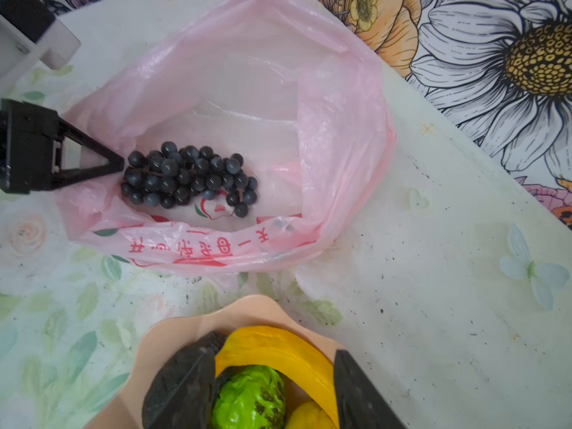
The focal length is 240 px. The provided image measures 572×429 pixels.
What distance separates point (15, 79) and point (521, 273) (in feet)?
2.007

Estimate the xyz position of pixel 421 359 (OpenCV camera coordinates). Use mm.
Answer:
(167, 168, 297)

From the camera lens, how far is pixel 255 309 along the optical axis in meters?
0.228

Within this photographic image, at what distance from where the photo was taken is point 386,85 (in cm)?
45.5

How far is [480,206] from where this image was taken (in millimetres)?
395

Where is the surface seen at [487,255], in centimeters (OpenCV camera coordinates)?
(29.6, 5.7, 36.6)

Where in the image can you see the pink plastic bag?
[340, 129]

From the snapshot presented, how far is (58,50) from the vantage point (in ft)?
0.676

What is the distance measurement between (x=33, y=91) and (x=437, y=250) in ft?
2.026

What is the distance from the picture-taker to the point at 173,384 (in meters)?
0.184

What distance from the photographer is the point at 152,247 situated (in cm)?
21.8

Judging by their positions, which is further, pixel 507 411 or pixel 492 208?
pixel 492 208

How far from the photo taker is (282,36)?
278mm

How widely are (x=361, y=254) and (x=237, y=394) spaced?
220 millimetres

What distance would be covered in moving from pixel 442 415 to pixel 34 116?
0.488m

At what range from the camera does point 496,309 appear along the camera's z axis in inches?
13.30

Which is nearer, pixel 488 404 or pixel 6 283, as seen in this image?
pixel 6 283

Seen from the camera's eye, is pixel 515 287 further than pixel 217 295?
Yes
